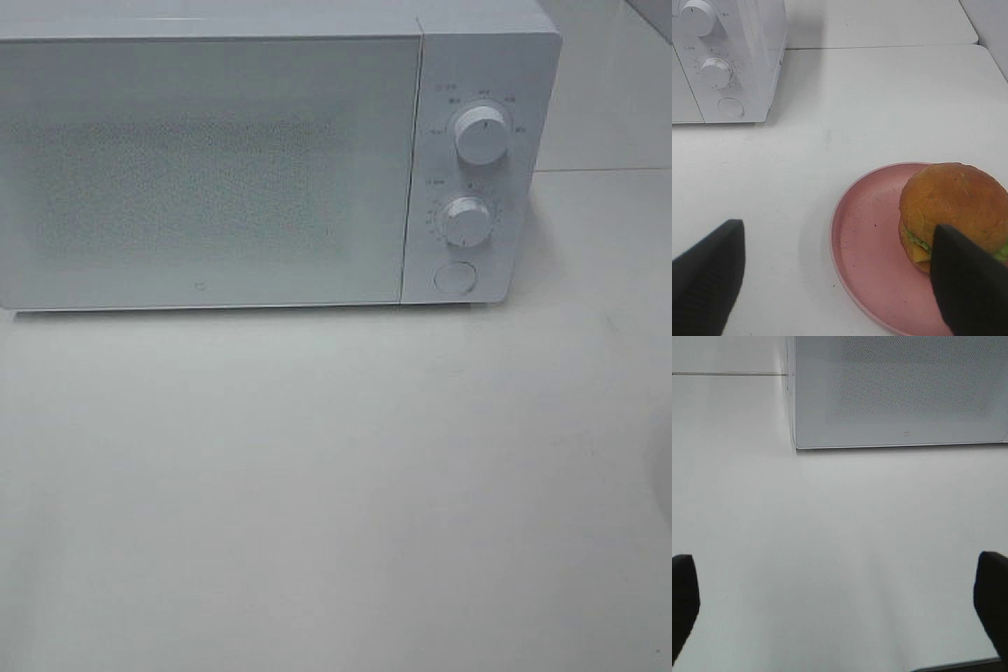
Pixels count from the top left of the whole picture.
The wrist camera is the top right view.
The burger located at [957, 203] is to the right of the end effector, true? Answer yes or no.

yes

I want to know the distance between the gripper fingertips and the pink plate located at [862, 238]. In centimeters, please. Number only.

28.1

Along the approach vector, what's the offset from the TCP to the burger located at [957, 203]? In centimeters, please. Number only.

15.3

